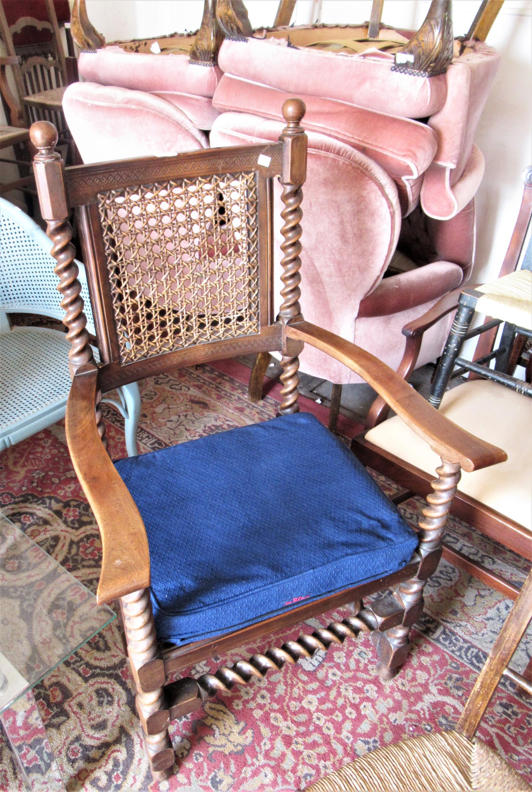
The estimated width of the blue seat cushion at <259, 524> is 0.42 m.
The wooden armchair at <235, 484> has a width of 0.60 m.
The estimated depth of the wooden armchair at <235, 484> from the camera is 1.51 m.
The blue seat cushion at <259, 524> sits 1.44 m from the camera.
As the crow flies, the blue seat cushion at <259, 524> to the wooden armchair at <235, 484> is 0.10 m.
